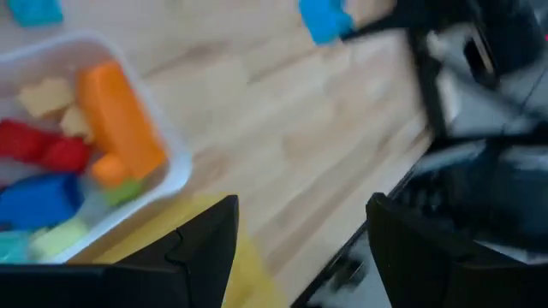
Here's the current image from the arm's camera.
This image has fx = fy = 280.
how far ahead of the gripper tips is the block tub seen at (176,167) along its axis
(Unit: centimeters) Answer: Around 14 cm forward.
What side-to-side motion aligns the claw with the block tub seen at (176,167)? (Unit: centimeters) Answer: My estimate is 10 cm left.
